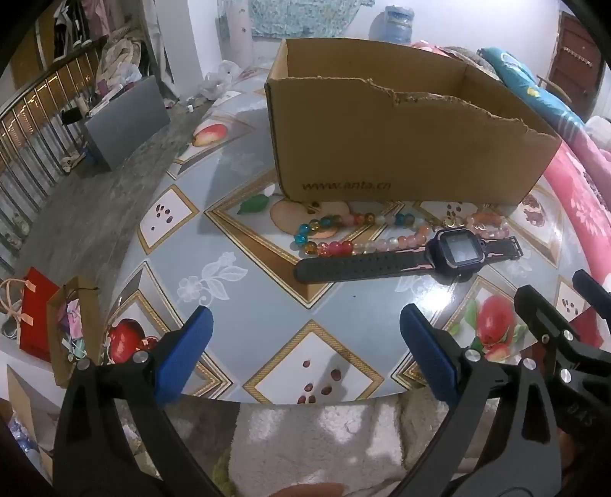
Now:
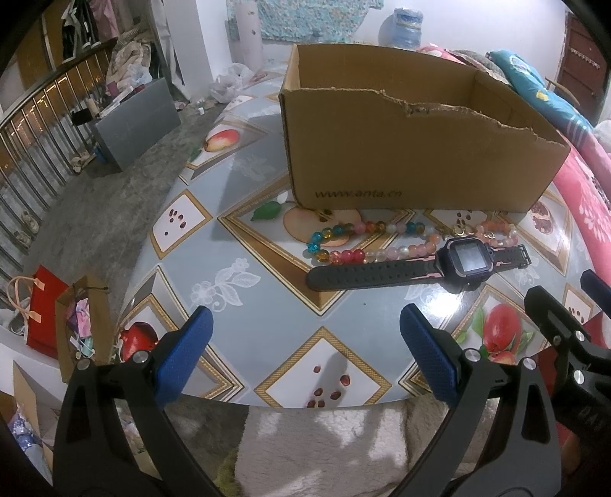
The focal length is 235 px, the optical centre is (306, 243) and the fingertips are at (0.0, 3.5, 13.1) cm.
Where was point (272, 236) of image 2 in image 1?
[259, 229]
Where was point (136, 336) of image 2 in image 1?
[124, 333]
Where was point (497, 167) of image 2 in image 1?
[487, 158]
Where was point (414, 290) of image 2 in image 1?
[405, 282]
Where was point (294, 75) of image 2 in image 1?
[281, 66]
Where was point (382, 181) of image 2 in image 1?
[370, 173]
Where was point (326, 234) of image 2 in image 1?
[314, 225]
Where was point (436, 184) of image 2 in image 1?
[425, 175]
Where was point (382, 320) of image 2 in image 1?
[373, 313]
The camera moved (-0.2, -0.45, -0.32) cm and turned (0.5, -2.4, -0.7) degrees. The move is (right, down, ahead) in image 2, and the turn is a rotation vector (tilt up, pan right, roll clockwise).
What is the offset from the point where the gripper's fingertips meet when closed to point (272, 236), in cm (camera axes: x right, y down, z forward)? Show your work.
In image 1: (259, 229)
Lens distortion: small
With the camera's turn undone = (259, 229) rotated by (-0.5, 2.4, 0.7) degrees = (269, 231)
Parallax in y = 231 − 236 = -5 px, too small to triangulate
Estimated depth ≈ 20.1 cm
Right of the camera = (x − centre x) × depth / focal length = (272 − 306) × 20.1 / 235 = -2.9 cm
Down from the camera = (y − centre y) × depth / focal length = (236 − 243) × 20.1 / 235 = -0.6 cm
Offset = (right, down, depth) − fingertips = (-2.9, -0.6, 20.1) − (0.0, 3.5, 13.1) = (-2.9, -4.1, 7.0) cm
Is that point where the fingertips would close? no
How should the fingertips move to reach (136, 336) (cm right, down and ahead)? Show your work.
In image 1: (124, 333)
Lens distortion: too large to triangulate
Estimated depth ≈ 15.3 cm
Right of the camera ≈ -14.9 cm
Down from the camera ≈ 8.1 cm
Offset = (right, down, depth) − fingertips = (-14.9, 8.1, 15.3) − (0.0, 3.5, 13.1) = (-14.9, 4.6, 2.2) cm
Is that point where the fingertips would close? no
